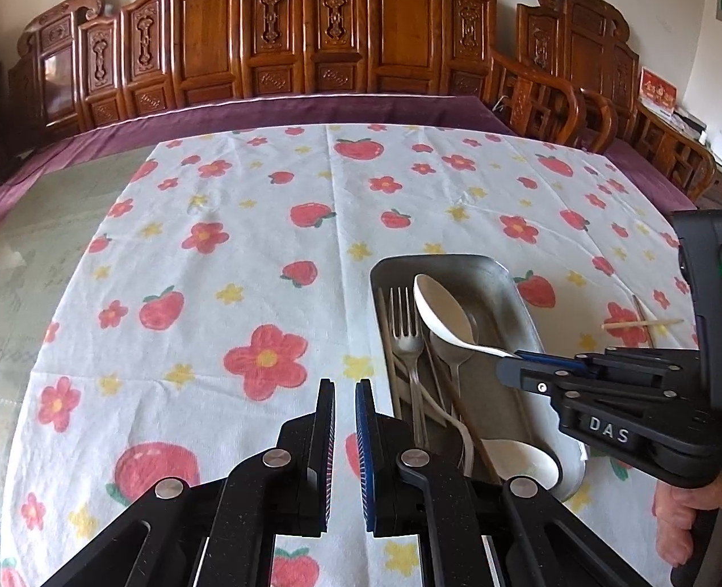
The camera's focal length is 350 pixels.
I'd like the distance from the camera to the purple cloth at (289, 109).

That's 37 in.

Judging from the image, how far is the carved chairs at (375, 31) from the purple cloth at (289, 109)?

18 in or so.

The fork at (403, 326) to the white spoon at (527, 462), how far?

About 6 in.

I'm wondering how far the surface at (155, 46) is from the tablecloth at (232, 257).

I'd say 47 in.

